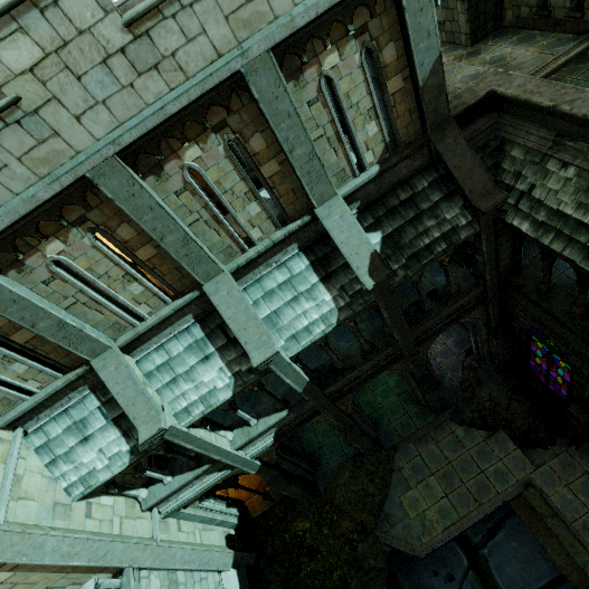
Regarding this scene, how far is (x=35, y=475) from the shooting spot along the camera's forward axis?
936 centimetres

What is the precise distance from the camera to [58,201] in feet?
21.1

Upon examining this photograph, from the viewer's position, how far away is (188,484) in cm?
1187

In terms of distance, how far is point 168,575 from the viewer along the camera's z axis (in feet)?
38.0

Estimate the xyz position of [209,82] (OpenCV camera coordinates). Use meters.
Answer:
(-1.43, -3.59, 5.84)

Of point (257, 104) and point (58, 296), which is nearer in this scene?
point (257, 104)

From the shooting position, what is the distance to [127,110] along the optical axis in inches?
226

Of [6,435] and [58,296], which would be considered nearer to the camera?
[58,296]

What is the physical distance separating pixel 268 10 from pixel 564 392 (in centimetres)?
1526

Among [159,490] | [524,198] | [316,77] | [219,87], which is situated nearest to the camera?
[219,87]

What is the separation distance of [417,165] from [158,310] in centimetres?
734

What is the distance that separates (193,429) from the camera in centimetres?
1003

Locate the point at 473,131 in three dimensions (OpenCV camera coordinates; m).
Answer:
(4.49, -4.09, 8.54)

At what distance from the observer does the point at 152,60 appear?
5.42m

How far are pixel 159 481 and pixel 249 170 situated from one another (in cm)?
1011

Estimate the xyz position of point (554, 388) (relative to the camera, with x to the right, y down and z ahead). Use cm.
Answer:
(975, 348, 1332)

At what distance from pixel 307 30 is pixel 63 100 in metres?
4.16

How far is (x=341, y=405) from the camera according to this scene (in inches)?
491

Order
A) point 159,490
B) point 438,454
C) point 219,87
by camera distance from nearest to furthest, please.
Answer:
point 219,87 → point 159,490 → point 438,454

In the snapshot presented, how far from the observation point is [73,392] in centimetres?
943

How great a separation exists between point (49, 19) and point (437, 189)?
812cm

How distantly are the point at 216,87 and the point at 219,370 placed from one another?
21.3 feet

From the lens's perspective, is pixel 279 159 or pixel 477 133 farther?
pixel 477 133
